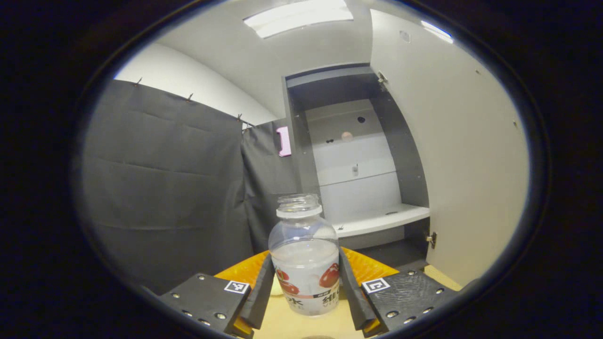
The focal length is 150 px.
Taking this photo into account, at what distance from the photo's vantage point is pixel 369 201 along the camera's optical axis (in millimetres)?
364

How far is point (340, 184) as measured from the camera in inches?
15.49

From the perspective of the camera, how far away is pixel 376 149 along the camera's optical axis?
37.3 cm

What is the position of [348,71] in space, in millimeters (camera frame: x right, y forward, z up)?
(111, 265, 263)

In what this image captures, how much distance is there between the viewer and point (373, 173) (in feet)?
1.205

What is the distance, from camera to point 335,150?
0.409m

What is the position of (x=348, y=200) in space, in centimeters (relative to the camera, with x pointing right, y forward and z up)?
(12.7, 38.2, -8.8)

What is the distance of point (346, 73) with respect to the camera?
0.873 ft

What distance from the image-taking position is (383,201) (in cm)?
35.1

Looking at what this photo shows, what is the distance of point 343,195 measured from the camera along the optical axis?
387mm

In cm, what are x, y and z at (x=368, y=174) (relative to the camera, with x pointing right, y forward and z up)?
(17.9, 37.3, -0.9)

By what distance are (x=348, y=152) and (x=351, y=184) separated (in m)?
0.100

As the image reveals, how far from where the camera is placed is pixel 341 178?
0.394 meters
